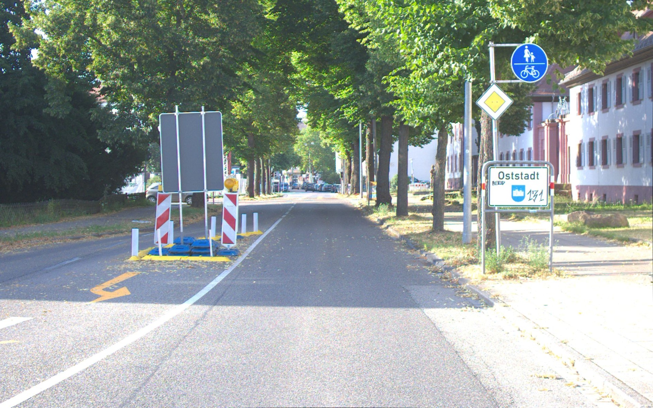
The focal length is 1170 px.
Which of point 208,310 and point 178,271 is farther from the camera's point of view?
point 178,271

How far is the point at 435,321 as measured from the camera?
13.1 metres

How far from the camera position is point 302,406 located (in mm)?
8198

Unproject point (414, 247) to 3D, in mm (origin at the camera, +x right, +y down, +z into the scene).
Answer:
(2031, 1063, 26136)

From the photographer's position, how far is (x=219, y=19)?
44.0 m

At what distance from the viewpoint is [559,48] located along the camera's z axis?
722 inches

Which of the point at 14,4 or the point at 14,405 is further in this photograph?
the point at 14,4

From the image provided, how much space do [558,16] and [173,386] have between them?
38.0 feet

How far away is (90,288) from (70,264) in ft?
15.9

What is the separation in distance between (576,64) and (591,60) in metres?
1.71

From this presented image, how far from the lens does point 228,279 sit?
18049mm

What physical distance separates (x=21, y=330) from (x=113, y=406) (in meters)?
4.11

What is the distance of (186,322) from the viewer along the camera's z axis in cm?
1274

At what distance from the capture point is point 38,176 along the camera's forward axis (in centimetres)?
5142

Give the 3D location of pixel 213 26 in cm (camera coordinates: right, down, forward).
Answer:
(-393, -610, 4126)

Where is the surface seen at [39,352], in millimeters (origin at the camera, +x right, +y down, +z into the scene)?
(-2538, 1350, 10399)

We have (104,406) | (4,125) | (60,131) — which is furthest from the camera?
(60,131)

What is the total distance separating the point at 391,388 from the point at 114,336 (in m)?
3.68

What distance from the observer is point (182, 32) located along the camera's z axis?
40.0 m

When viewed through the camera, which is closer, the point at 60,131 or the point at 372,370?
the point at 372,370

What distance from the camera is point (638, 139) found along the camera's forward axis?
57551 mm

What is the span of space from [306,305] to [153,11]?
2452 centimetres

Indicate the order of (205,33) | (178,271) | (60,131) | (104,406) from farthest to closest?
(60,131)
(205,33)
(178,271)
(104,406)
